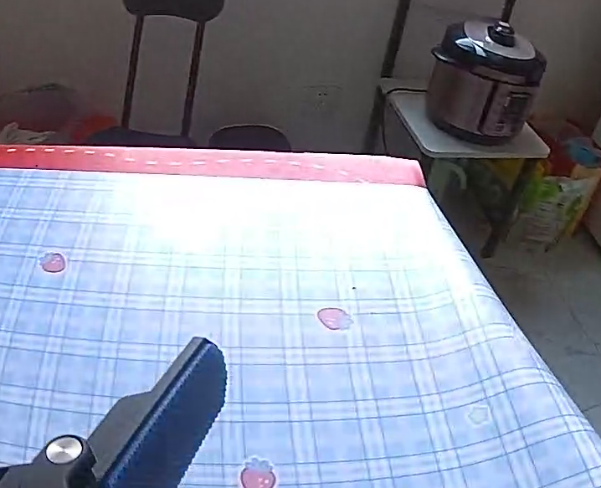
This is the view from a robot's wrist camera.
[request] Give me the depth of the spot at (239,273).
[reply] 18.4 inches
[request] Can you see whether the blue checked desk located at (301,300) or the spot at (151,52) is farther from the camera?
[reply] the spot at (151,52)
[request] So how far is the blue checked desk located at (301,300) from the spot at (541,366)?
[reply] 8.4 inches
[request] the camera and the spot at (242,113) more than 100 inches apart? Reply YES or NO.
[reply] NO
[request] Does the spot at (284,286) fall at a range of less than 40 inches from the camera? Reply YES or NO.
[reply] YES
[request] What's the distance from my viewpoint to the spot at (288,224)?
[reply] 20.3 inches
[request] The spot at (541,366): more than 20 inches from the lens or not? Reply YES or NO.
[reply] NO
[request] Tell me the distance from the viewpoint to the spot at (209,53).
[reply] 51.2 inches
